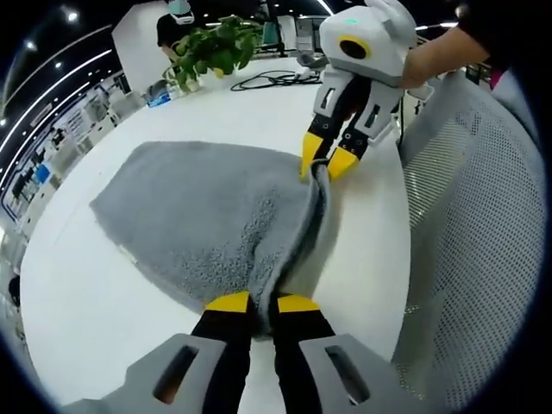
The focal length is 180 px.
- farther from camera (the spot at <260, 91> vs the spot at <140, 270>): The spot at <260, 91>
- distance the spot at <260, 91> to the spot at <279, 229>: 46.0 cm
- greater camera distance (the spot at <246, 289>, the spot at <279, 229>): The spot at <279, 229>
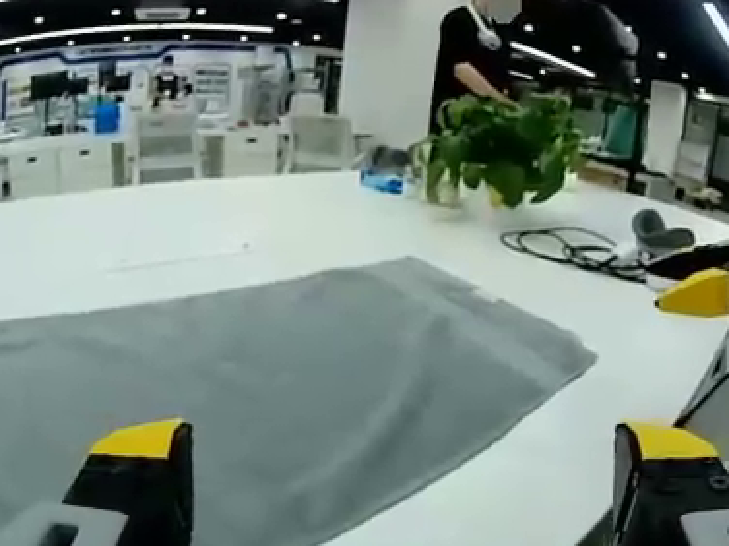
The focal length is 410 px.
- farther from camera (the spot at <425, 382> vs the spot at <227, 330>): The spot at <227, 330>
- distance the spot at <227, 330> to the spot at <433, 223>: 53.6 cm
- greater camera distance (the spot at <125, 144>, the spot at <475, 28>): The spot at <125, 144>
